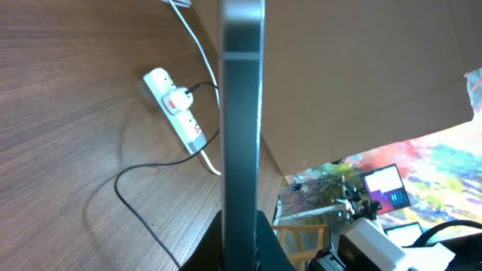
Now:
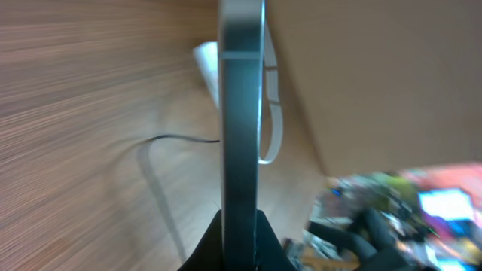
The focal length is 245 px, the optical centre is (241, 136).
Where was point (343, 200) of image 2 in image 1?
[301, 194]
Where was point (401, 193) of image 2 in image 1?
[347, 177]
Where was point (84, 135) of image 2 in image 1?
[42, 180]
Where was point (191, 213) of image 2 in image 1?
[165, 236]
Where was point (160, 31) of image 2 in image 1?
[104, 65]
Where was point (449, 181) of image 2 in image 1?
[383, 159]
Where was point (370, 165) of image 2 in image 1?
[317, 158]
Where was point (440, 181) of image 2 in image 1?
[376, 160]
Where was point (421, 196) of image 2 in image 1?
[365, 177]
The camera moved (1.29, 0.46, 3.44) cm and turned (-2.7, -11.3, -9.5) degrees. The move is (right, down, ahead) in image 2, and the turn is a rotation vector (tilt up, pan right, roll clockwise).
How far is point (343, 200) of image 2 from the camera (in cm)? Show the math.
Match in image 1: (301, 194)
Lens distortion: small
Corrected for the turn = (301, 194) rotated by (2.7, 11.3, 9.5) degrees = (344, 199)
Shift in x = 344 - 343 = 1 px, too small to triangulate
Depth by eye ≈ 242.3 cm
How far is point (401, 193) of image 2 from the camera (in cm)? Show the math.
Match in image 1: (347, 177)
Lens distortion: small
Corrected for the turn = (347, 177) rotated by (2.7, 11.3, 9.5) degrees = (400, 192)
Shift in x = 400 - 401 = -1 px, too small to triangulate
Depth by eye ≈ 221.0 cm
